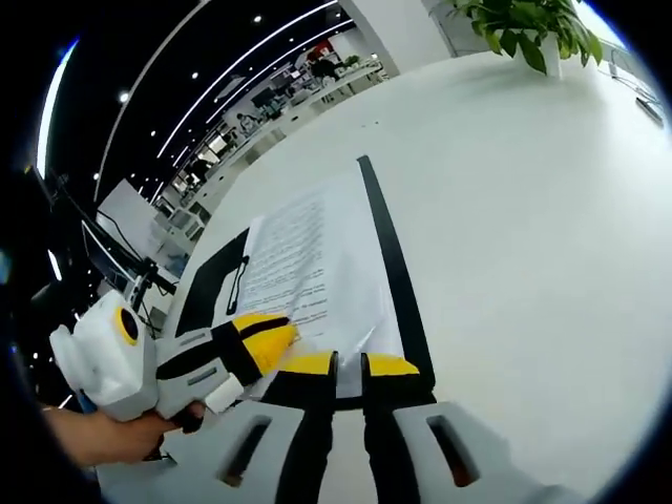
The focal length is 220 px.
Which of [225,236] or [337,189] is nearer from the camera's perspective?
[337,189]

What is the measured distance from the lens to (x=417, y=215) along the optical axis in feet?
0.627

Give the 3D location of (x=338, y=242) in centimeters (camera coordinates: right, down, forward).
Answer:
(-0.6, -1.4, 21.3)

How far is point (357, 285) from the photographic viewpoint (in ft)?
0.563

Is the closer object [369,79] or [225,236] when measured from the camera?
[225,236]

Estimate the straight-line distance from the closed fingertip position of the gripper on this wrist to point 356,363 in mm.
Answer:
13

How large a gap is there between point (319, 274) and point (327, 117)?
2.450ft

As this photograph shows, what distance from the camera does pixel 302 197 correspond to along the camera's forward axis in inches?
12.44

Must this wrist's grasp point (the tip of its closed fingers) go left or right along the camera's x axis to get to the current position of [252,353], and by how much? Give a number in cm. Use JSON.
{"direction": "left", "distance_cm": 7.1}

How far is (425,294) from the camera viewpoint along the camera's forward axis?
145mm

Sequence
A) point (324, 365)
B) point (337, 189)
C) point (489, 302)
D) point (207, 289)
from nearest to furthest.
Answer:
point (324, 365), point (489, 302), point (337, 189), point (207, 289)

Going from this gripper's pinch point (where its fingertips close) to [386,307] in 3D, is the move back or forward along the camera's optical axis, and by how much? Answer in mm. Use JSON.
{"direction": "forward", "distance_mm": 25}

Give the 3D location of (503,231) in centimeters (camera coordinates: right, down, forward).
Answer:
(11.8, -1.9, 13.4)

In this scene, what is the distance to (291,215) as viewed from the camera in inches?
11.72

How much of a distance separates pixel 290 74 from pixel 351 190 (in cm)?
520.1

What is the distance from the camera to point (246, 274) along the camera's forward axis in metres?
0.279

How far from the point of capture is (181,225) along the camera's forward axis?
2.632m

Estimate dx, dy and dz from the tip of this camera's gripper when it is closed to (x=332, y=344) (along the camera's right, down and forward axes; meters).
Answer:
(-0.013, 0.001, 0.024)

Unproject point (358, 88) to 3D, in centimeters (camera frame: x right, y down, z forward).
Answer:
(27.7, -343.3, 358.1)

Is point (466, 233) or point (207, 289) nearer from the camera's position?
point (466, 233)

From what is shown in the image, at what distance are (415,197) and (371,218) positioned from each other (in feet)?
0.161

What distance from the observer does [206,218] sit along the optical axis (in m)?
2.699

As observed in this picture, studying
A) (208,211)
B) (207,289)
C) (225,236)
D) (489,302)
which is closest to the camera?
(489,302)

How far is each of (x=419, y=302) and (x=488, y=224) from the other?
0.083 metres

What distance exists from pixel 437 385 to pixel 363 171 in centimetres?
26.5

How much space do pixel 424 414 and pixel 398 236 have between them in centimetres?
15.2

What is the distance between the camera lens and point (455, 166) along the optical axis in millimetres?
201
